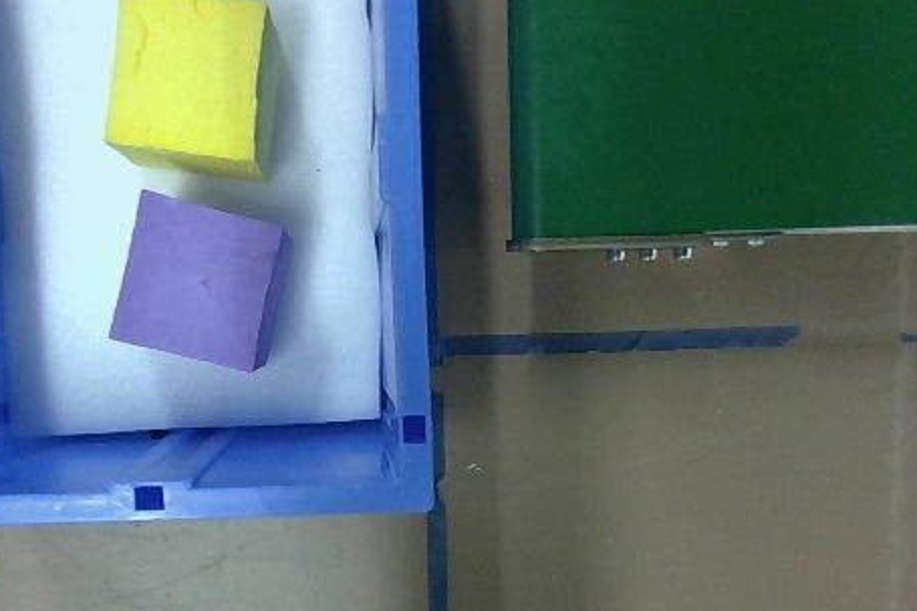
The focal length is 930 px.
Where along the depth axis is the yellow block near (190, 79), counting from the camera?
Roughly 36.3 cm from the viewpoint.
What gripper opening do I need for the purple block near (198, 281)?
Close to 5.9 cm.
distance camera the purple block near (198, 281)
Around 37.0 cm.
